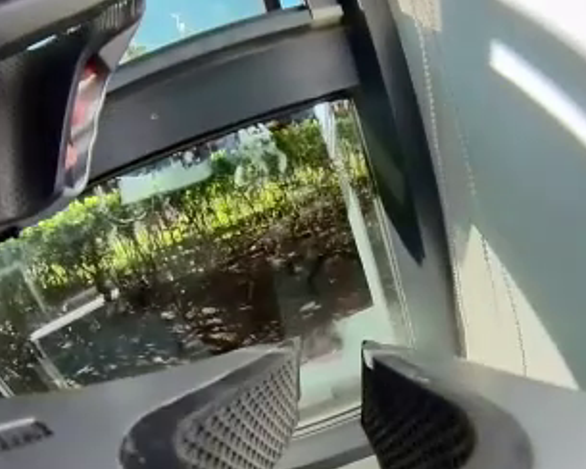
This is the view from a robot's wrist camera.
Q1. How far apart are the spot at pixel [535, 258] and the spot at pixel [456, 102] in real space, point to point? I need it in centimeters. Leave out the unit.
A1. 13.9

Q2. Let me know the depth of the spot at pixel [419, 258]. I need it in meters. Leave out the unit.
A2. 0.330

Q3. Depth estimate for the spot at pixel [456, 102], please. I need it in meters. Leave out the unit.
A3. 0.197

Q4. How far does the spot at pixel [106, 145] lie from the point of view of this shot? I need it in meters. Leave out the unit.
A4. 0.281

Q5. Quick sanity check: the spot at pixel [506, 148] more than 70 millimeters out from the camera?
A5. Yes

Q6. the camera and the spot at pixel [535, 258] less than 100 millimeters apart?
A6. No

